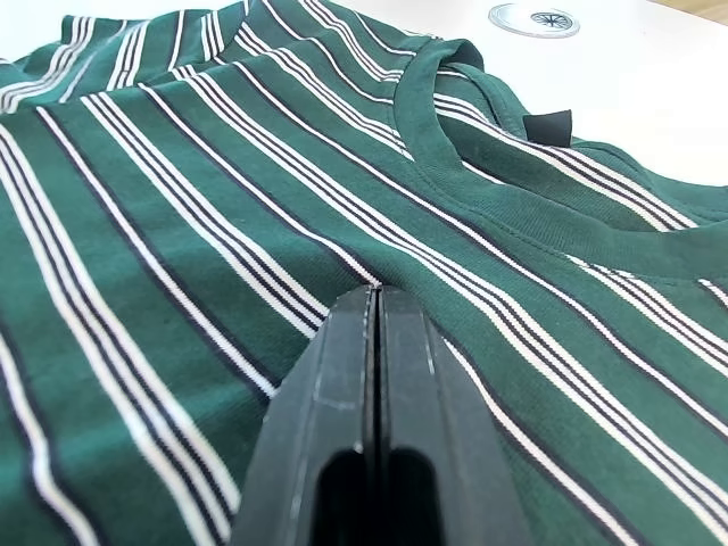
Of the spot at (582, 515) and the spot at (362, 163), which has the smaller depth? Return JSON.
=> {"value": "spot at (582, 515)"}
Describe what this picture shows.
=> A dark green shirt with white and navy stripes is spread out on a white surface, with a black gripper reaching over it from the bottom of the view.
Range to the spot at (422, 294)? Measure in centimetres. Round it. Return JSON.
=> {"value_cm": 10}
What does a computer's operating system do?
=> It manages the computer's hardware and lets other programs run on it.
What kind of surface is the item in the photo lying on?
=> It is lying on a smooth white surface.
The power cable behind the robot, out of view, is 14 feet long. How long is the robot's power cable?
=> 14 feet
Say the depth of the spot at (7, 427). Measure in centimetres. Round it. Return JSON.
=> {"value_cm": 10}
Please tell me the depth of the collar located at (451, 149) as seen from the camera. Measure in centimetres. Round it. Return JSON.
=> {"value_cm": 15}
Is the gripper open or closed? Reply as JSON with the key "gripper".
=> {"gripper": "closed"}
